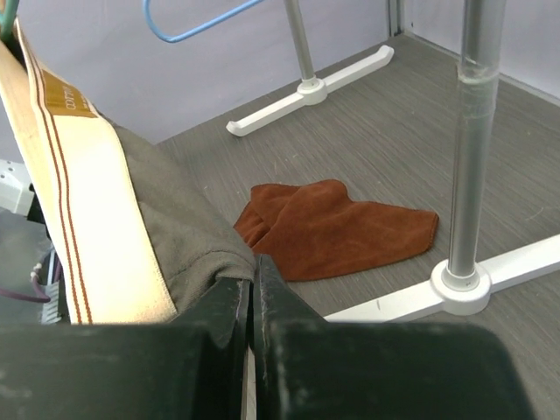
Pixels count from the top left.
**The spot at (13, 237) or the spot at (342, 277), which one's closer? Reply in plain English.**
It looks like the spot at (342, 277) is nearer.

**i need the depth for the spot at (334, 397)
[inches] Reply in plain English.**
1.2 in or so.

**What's farther from the viewpoint: the spot at (516, 321) or the spot at (409, 262)? Reply in plain English.**
the spot at (409, 262)

